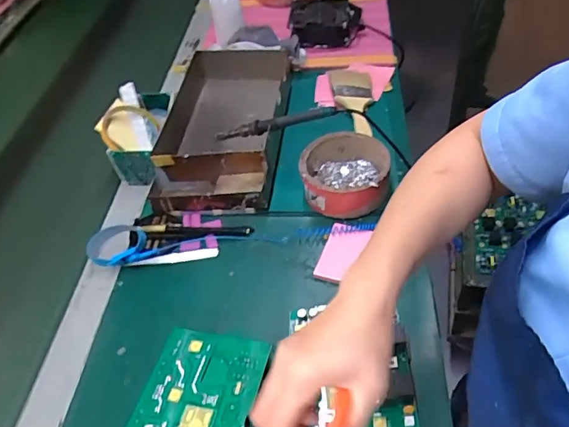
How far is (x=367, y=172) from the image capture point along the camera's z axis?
669mm

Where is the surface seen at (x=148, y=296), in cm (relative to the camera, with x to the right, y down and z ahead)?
(-16.3, 10.2, 58.6)

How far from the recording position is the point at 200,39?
3.181ft

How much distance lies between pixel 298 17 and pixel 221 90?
21.7 centimetres

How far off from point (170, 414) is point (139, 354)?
0.334 feet

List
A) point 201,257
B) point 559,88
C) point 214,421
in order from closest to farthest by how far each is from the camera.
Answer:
point 559,88
point 214,421
point 201,257

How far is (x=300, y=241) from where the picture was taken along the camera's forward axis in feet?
2.033

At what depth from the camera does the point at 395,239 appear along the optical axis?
0.318 m

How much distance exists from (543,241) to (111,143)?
1.968 feet

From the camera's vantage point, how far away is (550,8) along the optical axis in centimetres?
100.5

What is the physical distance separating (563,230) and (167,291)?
46.9 centimetres

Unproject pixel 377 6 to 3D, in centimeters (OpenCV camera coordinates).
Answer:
(22.0, -48.6, 108.2)

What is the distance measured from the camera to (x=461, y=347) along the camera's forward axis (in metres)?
1.167

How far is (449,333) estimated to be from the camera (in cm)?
117.0

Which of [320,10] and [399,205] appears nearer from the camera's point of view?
[399,205]

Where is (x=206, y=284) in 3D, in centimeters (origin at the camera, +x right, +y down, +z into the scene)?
(-9.4, 8.8, 58.8)

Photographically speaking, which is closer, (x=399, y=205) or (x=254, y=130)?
(x=399, y=205)

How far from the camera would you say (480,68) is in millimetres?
1124

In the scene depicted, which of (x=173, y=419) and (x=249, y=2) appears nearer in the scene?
(x=173, y=419)

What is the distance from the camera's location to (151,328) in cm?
56.0

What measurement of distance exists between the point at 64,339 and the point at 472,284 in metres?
0.802

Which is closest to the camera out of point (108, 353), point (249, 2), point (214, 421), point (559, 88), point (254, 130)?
point (559, 88)

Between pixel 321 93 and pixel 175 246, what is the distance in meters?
0.392
